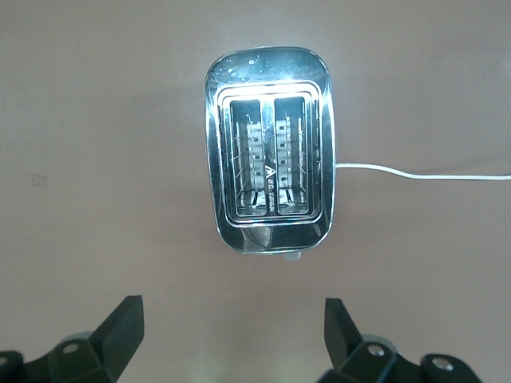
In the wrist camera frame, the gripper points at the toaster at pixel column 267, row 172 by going up.
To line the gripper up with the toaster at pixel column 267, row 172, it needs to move 1.0 in to the right.
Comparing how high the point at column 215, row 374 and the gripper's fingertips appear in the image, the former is lower.
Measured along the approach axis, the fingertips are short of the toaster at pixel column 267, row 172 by 8.7 in.
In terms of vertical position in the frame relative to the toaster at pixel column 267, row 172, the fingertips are further down.
